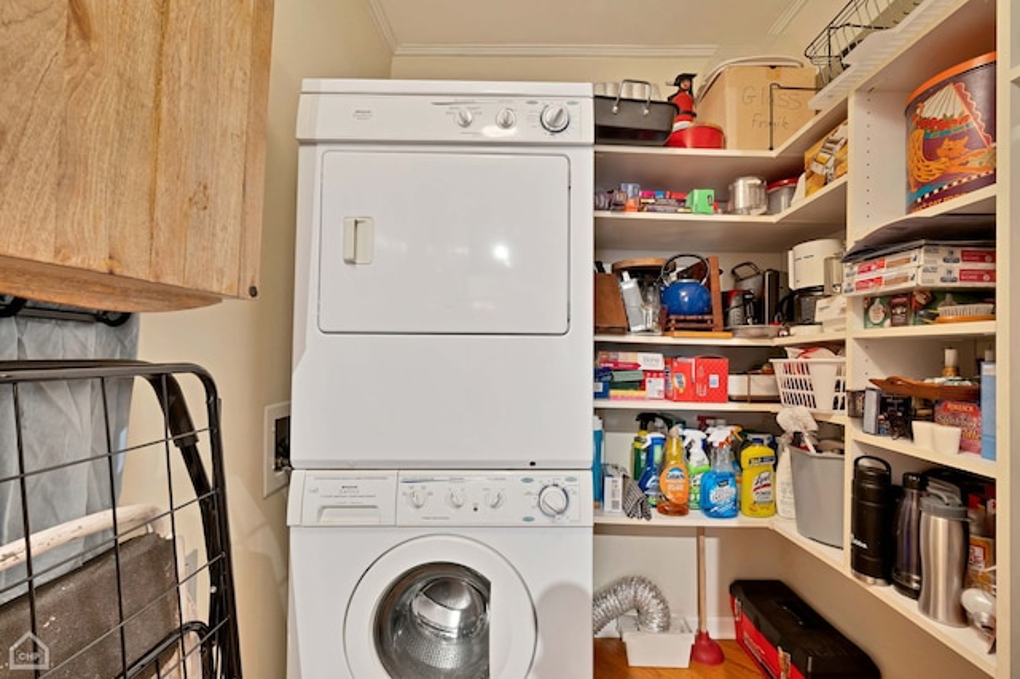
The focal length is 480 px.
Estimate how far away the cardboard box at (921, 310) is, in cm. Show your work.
Edges: (862, 311), (995, 301)
True size ≈ 28.3 cm
Size in pixels = √((995 - 862)² + (311 - 301)²) = 133 px
Depth = focal length × true size / size in pixels = 480 × 28.3 / 133 = 102.1 cm
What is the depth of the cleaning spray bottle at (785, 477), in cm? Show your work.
Edges: (782, 435), (786, 519)
True size ≈ 26.2 cm
Size in pixels = √((786 - 782)² + (519 - 435)²) = 84 px
Depth = focal length × true size / size in pixels = 480 × 26.2 / 84 = 149.7 cm
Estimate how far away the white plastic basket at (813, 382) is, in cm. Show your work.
Edges: (776, 384), (845, 384)
True size ≈ 19.6 cm
Size in pixels = 845 - 776 = 69 px
Depth = focal length × true size / size in pixels = 480 × 19.6 / 69 = 136.3 cm
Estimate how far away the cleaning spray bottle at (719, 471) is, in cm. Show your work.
Edges: (723, 433), (726, 518)
True size ≈ 29.3 cm
Size in pixels = √((726 - 723)² + (518 - 433)²) = 85 px
Depth = focal length × true size / size in pixels = 480 × 29.3 / 85 = 165.5 cm
